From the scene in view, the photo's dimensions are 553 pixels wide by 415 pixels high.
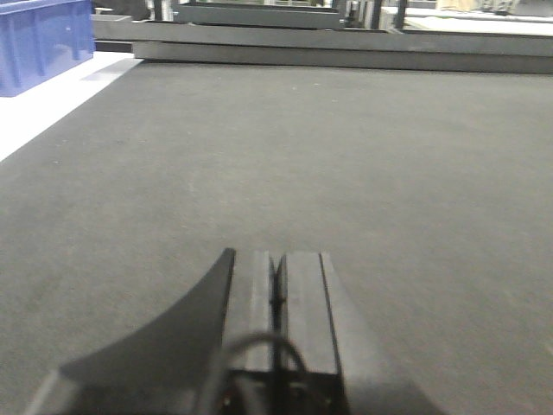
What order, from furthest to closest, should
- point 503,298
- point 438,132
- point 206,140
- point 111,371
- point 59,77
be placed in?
point 59,77 → point 438,132 → point 206,140 → point 503,298 → point 111,371

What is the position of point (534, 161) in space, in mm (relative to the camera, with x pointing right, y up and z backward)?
(350, 35, -564)

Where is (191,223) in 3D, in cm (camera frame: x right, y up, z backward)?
(-6.8, -3.2, -38.8)

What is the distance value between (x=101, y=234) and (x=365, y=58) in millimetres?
880

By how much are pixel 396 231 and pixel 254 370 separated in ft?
1.13

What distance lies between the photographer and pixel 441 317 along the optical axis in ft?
0.96

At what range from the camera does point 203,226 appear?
382 mm

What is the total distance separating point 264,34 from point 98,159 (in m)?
0.66

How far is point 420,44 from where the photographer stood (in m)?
1.06

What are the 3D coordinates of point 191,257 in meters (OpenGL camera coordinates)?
(-0.060, -0.055, -0.341)

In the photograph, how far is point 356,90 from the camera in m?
0.87

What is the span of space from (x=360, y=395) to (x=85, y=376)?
0.134 ft

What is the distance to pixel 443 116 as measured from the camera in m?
0.73

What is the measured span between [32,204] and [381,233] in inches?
13.02

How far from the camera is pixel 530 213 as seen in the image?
43.0cm

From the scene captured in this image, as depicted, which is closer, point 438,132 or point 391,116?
point 438,132

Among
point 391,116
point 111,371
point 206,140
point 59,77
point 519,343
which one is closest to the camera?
point 111,371

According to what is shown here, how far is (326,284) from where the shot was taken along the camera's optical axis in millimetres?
104

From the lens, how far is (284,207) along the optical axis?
42.5 centimetres

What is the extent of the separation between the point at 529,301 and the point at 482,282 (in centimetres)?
3.2

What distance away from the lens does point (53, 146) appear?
55.5cm

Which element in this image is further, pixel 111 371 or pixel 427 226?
pixel 427 226

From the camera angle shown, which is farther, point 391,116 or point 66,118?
point 391,116
